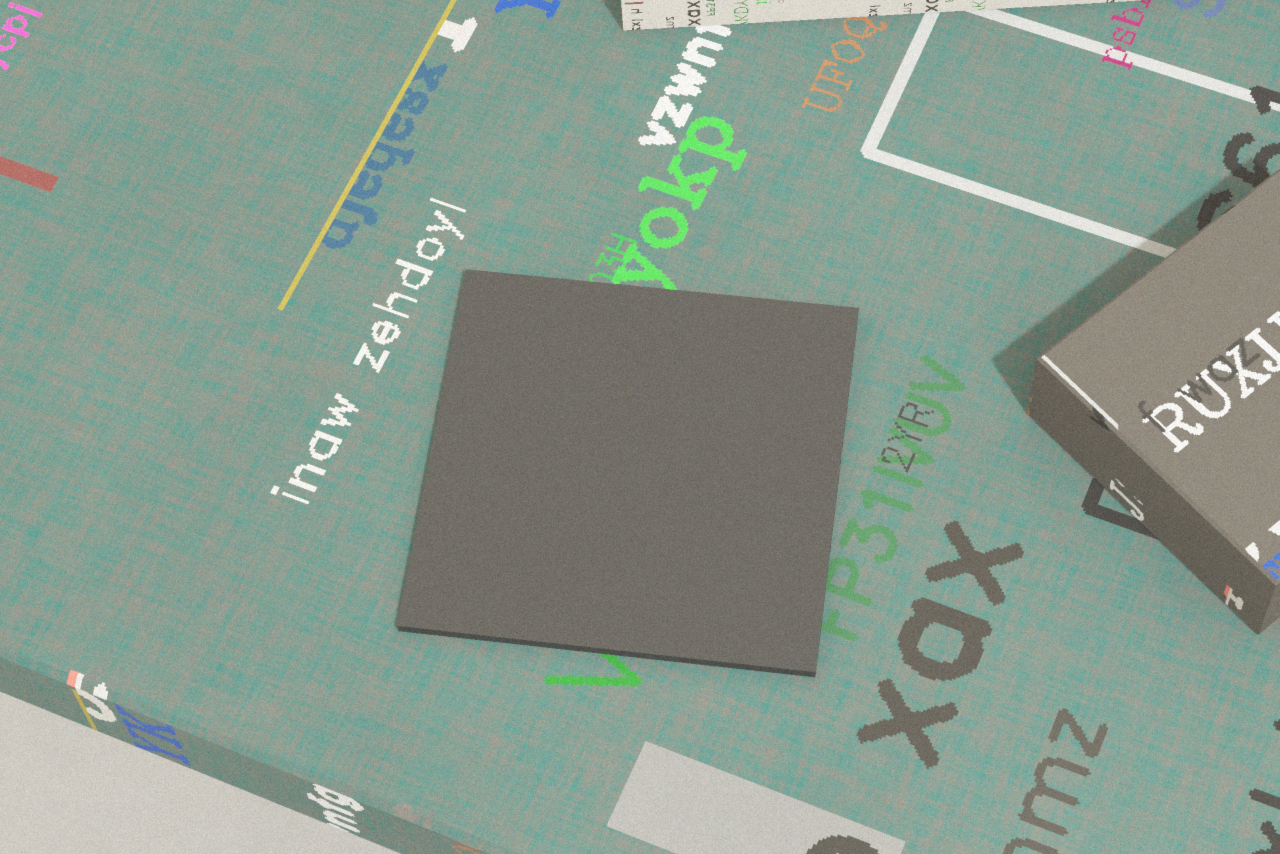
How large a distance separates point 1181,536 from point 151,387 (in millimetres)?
244

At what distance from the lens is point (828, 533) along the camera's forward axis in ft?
2.199

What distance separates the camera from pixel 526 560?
670 mm

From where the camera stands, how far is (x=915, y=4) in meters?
0.738

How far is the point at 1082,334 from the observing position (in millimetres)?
664

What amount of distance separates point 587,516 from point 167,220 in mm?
135

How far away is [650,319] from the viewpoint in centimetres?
69.9

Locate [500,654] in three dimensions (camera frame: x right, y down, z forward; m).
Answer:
(-0.032, 0.052, 0.662)

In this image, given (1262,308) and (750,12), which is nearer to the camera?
(1262,308)

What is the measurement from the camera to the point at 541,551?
0.671 metres

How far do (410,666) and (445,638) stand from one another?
10mm

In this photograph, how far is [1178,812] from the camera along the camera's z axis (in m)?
0.638

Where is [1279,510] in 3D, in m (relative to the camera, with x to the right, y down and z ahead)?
(0.140, 0.018, 0.641)

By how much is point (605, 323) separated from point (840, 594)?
8.9 cm

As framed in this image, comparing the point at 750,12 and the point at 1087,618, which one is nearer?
the point at 1087,618

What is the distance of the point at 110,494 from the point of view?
68.6 centimetres

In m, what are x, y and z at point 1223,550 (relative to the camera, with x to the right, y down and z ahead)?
(0.128, 0.027, 0.644)

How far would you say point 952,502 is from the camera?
67.6 centimetres

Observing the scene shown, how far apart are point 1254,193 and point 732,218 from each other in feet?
0.411

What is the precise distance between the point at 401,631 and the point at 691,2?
0.180 metres
